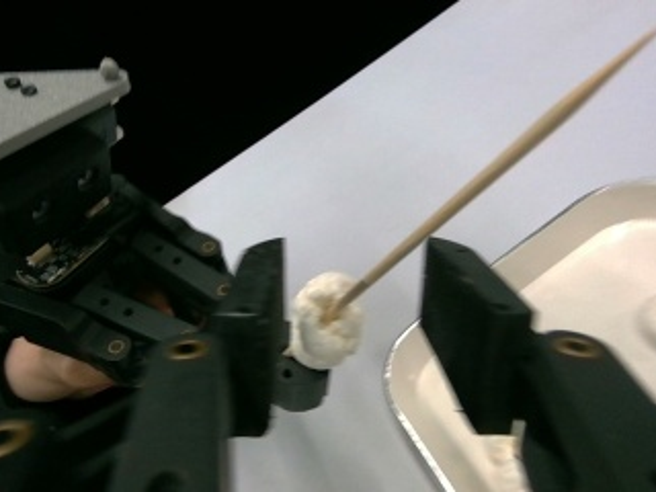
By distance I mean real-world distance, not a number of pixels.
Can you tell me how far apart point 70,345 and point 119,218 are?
49 millimetres

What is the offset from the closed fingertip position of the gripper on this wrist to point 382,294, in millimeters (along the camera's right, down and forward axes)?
(24, 18, 134)

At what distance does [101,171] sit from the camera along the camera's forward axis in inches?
5.89

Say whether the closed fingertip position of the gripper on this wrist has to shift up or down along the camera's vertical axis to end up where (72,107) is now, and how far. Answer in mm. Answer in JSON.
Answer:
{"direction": "up", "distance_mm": 48}

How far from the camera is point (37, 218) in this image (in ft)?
0.445

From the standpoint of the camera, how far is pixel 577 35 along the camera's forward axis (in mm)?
335

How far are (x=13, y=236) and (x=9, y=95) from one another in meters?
0.042

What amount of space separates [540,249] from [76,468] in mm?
195

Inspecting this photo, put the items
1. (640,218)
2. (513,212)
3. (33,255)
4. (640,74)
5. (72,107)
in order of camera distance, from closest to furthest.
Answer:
(72,107) < (33,255) < (640,218) < (513,212) < (640,74)

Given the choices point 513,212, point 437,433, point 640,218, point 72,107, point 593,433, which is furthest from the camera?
point 513,212

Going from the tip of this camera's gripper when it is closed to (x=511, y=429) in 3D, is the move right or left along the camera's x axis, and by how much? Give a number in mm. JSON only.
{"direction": "right", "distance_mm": 26}

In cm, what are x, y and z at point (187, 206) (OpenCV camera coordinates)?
(-14.4, -4.1, 45.1)

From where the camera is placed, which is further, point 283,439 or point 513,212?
point 513,212

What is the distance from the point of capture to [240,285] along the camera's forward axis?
3.35 inches

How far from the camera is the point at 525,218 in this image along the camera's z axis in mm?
237

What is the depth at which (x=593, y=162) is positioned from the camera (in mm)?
242

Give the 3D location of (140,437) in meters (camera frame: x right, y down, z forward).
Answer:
(-0.023, 0.023, 0.053)

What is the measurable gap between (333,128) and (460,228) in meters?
0.208

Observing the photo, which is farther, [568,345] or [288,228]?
[288,228]

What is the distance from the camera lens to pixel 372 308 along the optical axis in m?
0.243

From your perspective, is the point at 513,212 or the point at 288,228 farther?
the point at 288,228

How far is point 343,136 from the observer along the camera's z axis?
15.68 inches

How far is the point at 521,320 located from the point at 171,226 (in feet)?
0.461

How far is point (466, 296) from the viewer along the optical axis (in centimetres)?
8.1

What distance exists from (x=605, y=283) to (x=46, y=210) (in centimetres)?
21.4

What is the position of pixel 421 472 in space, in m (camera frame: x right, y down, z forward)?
(0.036, 0.088, 0.173)

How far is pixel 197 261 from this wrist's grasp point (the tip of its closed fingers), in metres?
0.079
